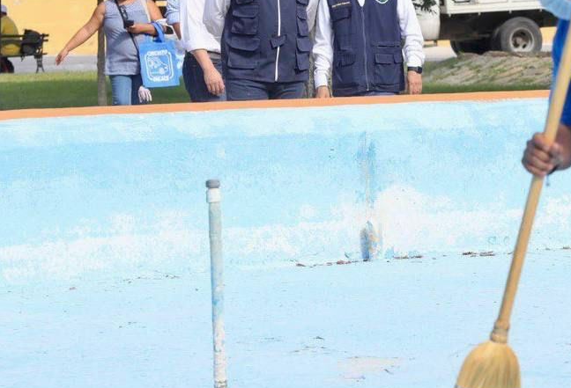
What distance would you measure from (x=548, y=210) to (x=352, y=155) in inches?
49.0

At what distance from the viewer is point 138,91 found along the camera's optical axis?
42.0ft

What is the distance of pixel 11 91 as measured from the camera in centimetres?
2417

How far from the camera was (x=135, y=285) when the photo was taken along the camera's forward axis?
26.8 feet

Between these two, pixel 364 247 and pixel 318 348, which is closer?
pixel 318 348

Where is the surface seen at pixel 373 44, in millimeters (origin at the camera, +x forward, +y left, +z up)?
(9300, -518, 886)

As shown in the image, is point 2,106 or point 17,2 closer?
point 2,106

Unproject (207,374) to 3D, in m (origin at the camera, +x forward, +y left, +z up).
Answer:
(6.23, 0.31, -0.71)

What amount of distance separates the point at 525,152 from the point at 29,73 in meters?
28.0

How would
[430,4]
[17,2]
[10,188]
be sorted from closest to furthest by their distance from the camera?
[10,188]
[430,4]
[17,2]

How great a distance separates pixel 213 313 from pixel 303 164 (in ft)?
11.0

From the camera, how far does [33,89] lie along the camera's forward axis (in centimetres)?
2481

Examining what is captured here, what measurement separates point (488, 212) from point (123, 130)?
2.15m

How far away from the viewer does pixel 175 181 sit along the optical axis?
838cm

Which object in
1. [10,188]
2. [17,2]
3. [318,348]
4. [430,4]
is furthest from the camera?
[17,2]

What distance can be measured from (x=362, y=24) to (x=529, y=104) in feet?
3.54

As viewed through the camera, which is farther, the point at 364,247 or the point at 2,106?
the point at 2,106

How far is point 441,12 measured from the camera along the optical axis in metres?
29.5

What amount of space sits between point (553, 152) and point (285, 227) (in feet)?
15.5

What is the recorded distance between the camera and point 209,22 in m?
9.09

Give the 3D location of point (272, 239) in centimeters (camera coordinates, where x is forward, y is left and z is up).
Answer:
(862, 7, -25)

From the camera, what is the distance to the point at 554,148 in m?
3.99

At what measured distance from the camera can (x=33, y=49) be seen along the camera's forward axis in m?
37.0
